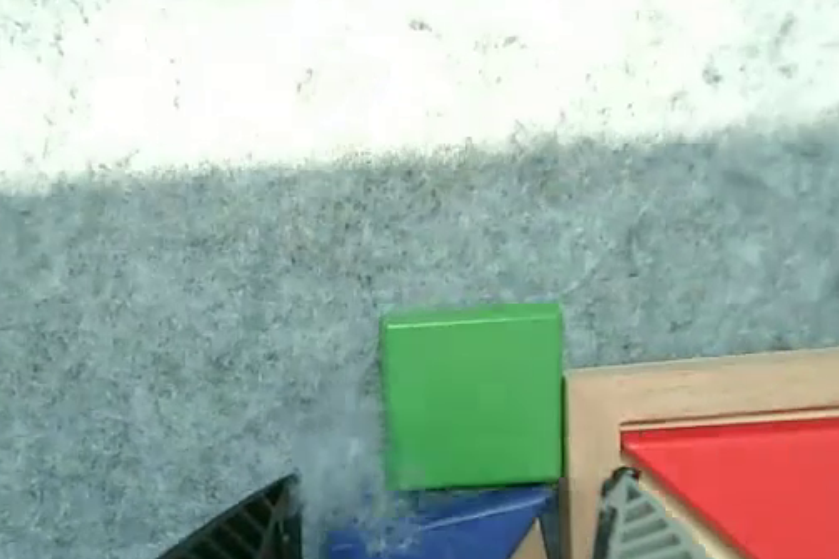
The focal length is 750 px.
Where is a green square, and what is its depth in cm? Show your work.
Position in the image: (469, 374)
Edge pixels: (470, 309), (477, 486)
Apparent size = √((477 - 470)² + (486 - 309)²) = 177 px
Real size ≈ 3.5 cm
Depth = focal length × real size / apparent size = 750 × 3.5 / 177 = 14.8 cm
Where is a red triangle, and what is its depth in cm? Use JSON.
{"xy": [788, 491], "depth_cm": 14.9}
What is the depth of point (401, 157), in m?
0.147
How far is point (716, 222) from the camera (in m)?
0.148
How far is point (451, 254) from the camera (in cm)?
15.1
